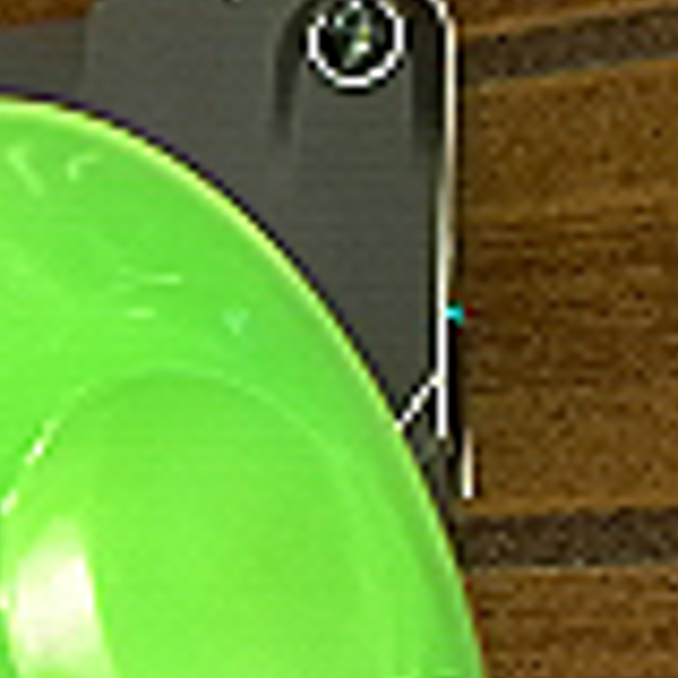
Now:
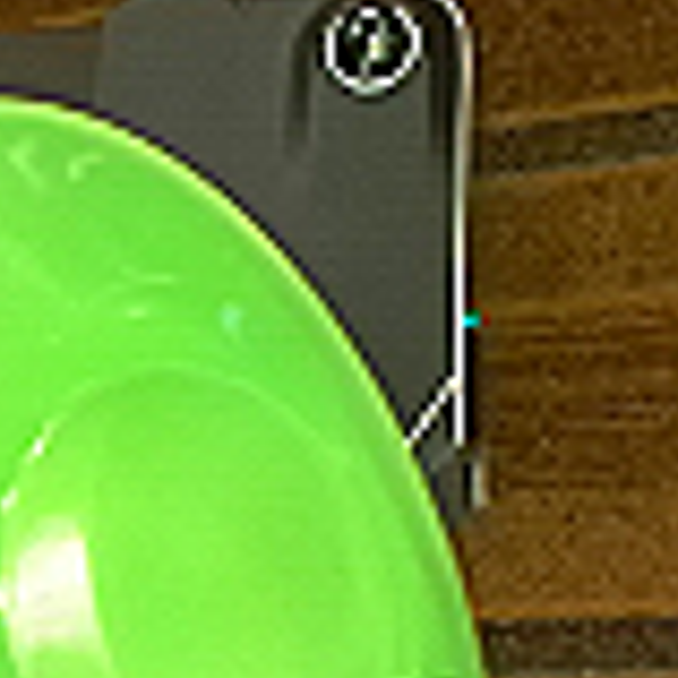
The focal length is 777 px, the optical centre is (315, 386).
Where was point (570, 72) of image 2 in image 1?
out of view
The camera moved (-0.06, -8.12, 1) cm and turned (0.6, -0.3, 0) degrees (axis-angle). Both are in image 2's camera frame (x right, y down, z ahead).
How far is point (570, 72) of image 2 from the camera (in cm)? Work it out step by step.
Same point in image 1: out of view, so can't triangulate
Estimated depth ≈ 68.7 cm
